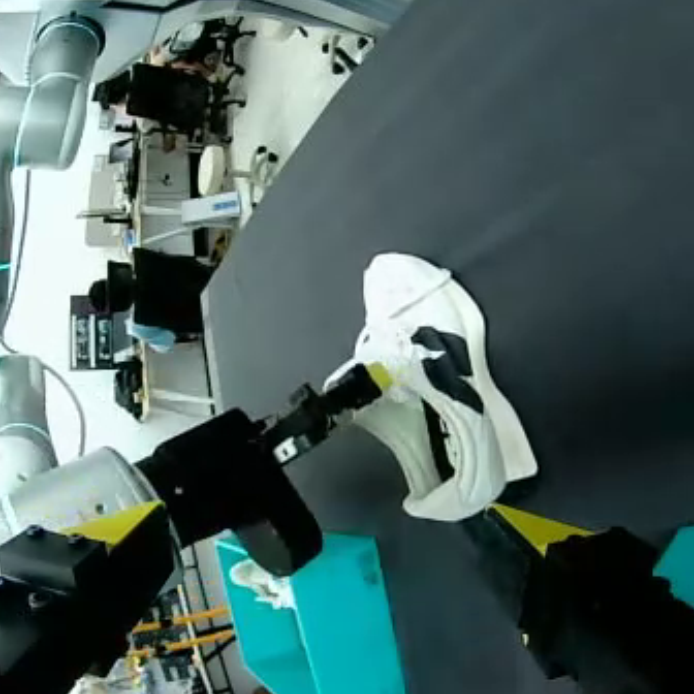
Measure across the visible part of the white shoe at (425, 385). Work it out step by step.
Actual span ≈ 13.7 cm
Edge pixels: (360, 425), (484, 350)
Span in the image = √((484 − 360)² + (425 − 350)²) = 145 px
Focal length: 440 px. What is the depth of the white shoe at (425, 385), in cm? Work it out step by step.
Distance from the camera = focal length × actual span / span in the image = 440 × 13.7 / 145 = 41.6 cm
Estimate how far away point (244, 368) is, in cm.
96.6
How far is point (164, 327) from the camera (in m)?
2.35
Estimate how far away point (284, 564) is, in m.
0.26
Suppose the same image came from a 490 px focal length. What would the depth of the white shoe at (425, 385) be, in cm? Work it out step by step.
Distance from the camera = focal length × actual span / span in the image = 490 × 13.7 / 145 = 46.3 cm
